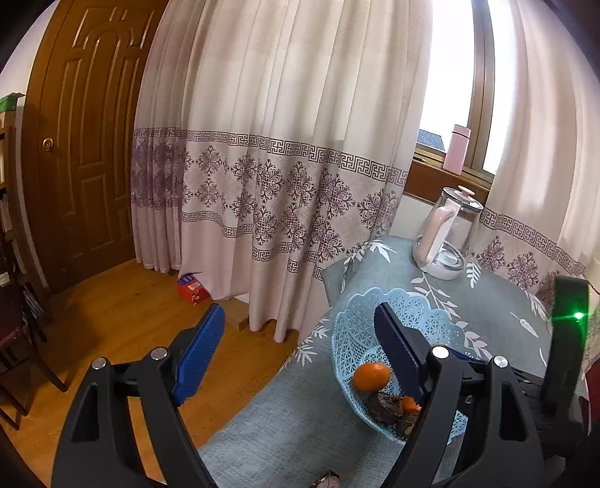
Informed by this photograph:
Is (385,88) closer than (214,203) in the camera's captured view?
Yes

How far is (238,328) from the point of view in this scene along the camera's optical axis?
1.10 meters

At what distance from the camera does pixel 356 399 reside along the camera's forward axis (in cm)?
19.4

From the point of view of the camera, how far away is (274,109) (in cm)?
65.5

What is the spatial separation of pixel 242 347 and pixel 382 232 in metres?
0.82

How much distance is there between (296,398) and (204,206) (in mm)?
1053

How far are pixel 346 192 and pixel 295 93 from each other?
0.37m

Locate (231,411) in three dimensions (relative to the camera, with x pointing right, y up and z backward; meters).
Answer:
(-0.263, -0.660, -0.724)

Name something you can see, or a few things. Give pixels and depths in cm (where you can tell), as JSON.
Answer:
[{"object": "orange", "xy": [371, 376], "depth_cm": 19.8}, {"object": "wooden door", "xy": [82, 131]}, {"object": "pink bottle", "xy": [458, 150], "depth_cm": 54.1}, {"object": "red box", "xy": [192, 289], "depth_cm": 118.1}]

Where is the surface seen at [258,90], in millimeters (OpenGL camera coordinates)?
(-150, 603, -742)

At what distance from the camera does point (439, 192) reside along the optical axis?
608mm

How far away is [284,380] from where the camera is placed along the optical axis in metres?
0.23

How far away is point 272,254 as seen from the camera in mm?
890

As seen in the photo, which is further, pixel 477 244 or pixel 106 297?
pixel 106 297

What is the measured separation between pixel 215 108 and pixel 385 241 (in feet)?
2.97

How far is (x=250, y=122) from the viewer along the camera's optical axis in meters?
0.80

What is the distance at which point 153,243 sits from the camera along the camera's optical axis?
123.3 cm
